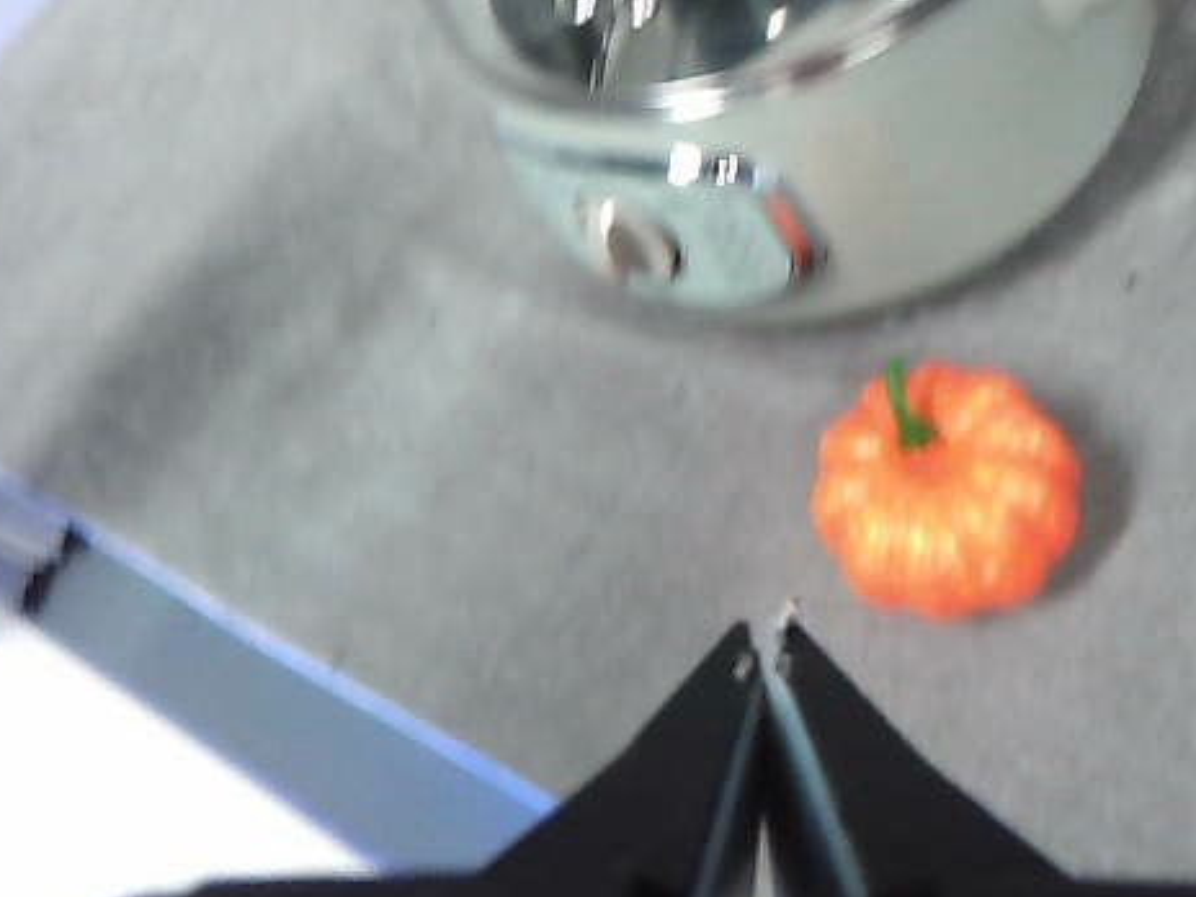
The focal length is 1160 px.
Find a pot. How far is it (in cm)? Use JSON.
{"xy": [849, 96], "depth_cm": 33.2}
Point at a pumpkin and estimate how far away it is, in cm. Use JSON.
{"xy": [947, 493], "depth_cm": 34.1}
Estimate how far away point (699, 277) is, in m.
0.394
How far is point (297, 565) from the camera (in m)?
0.477
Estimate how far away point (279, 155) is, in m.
0.618
